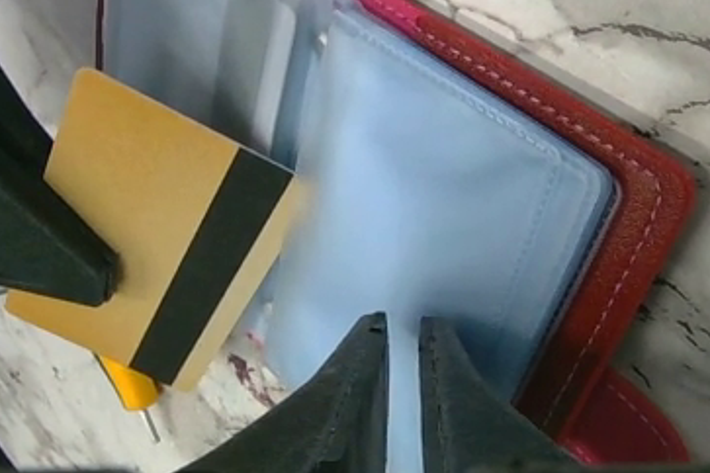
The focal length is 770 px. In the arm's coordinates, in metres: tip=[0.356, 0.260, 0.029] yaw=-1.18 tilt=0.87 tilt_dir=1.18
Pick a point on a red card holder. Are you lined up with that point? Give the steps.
Red card holder: pixel (595, 413)
Going straight down, the gripper lands at: (418, 325)
Offset right in the picture ≈ 0.036 m
Offset up in the picture ≈ -0.009 m
Picture right, in the arm's axes = (cos(yaw), sin(yaw)) = (cos(-1.18), sin(-1.18)) = (0.381, -0.925)
Picture up, in the arm's axes = (-sin(yaw), cos(yaw)) = (0.925, 0.381)
Move = offset right × picture right + offset up × picture up = 0.036 × (0.381, -0.925) + (-0.009) × (0.925, 0.381) = (0.005, -0.037) m
New position = tip + move = (0.356, 0.260) + (0.005, -0.037) = (0.361, 0.223) m
Length of the move = √(0.005² + (-0.037)²) = 0.037 m
Lined up (within 0.02 m)? 0.037 ≥ 0.02, so no
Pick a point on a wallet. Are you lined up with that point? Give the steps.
Wallet: pixel (482, 202)
Going straight down, the gripper lands at: (418, 325)
Offset right in the picture ≈ 0.016 m
Offset up in the picture ≈ 0.028 m
Picture right, in the arm's axes = (cos(yaw), sin(yaw)) = (cos(-1.18), sin(-1.18)) = (0.381, -0.925)
Picture up, in the arm's axes = (-sin(yaw), cos(yaw)) = (0.925, 0.381)
Move = offset right × picture right + offset up × picture up = 0.016 × (0.381, -0.925) + 0.028 × (0.925, 0.381) = (0.032, -0.004) m
New position = tip + move = (0.356, 0.260) + (0.032, -0.004) = (0.388, 0.256) m
Length of the move = √(0.032² + (-0.004)²) = 0.032 m
Lined up (within 0.02 m)? 0.032 ≥ 0.02, so no
